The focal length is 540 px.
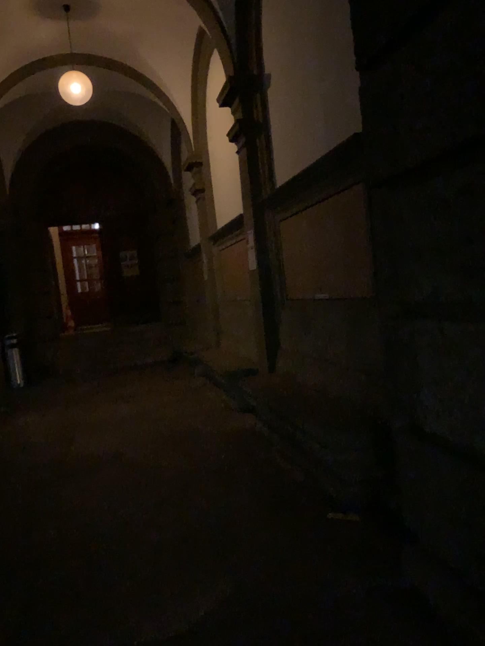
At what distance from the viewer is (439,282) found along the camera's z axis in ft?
6.43

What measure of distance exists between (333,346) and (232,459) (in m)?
1.26

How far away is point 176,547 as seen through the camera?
9.86ft

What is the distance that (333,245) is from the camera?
13.4 feet

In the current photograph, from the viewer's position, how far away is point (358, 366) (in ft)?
12.2

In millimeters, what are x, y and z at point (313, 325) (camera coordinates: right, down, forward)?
(606, 81, 4555)

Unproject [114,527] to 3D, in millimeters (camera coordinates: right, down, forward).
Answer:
(-794, 1316, 3357)

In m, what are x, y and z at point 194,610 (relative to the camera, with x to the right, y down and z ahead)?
(-0.21, 1.31, 2.40)

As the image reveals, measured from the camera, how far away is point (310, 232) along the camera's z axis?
4.46 metres

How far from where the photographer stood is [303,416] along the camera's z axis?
4.17m

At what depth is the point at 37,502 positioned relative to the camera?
3.91 metres

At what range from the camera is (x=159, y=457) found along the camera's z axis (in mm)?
4695

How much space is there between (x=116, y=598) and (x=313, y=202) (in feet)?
10.2

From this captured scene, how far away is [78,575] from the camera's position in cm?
281
